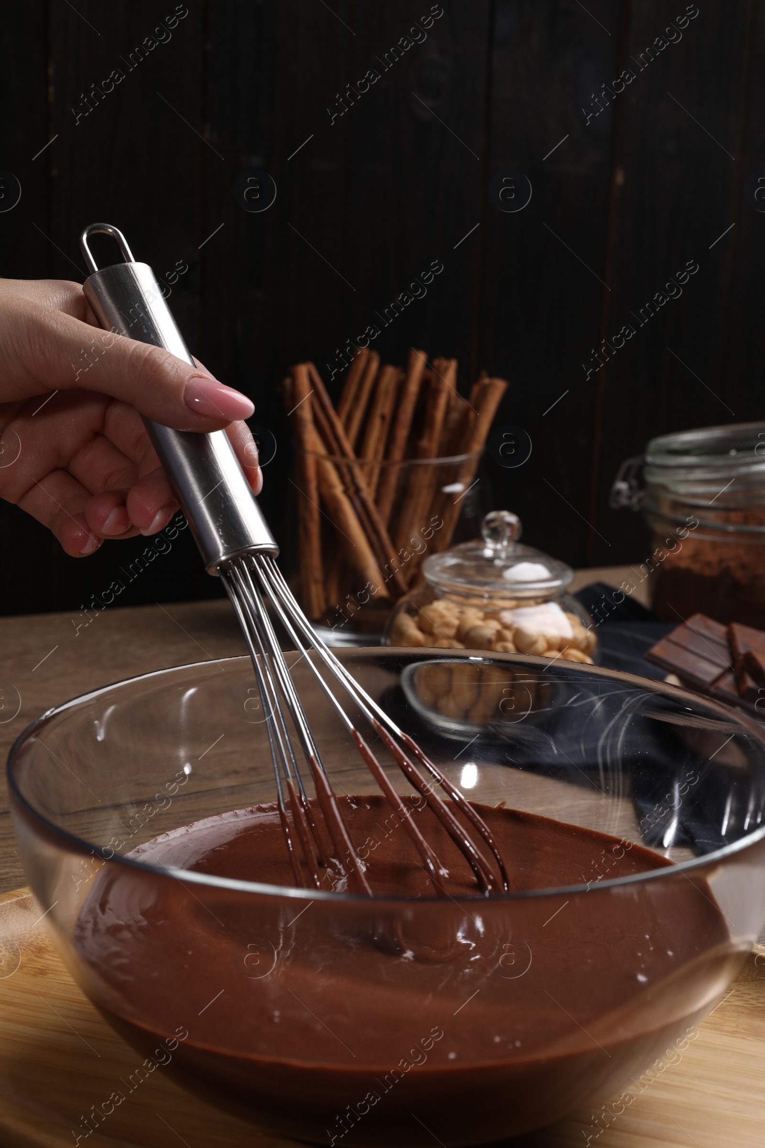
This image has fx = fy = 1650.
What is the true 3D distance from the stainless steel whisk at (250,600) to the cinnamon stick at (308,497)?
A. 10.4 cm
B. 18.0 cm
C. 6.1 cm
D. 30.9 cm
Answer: D
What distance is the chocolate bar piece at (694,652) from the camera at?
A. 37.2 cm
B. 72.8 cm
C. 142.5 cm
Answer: B
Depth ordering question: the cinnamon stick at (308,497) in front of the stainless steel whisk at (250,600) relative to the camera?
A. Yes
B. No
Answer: B
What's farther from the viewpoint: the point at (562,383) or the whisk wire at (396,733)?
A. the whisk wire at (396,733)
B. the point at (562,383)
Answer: B
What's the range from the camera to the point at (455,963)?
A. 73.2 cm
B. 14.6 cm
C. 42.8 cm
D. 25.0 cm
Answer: C
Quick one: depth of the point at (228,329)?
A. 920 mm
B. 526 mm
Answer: A
